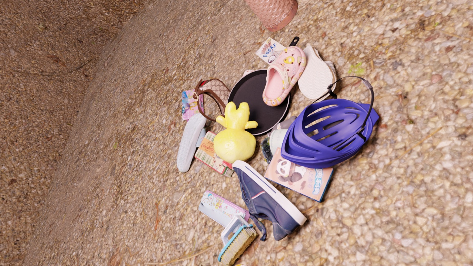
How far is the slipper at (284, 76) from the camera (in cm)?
101.5
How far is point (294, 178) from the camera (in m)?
0.832
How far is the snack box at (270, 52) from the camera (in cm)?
122.7
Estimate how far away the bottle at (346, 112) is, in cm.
87.5
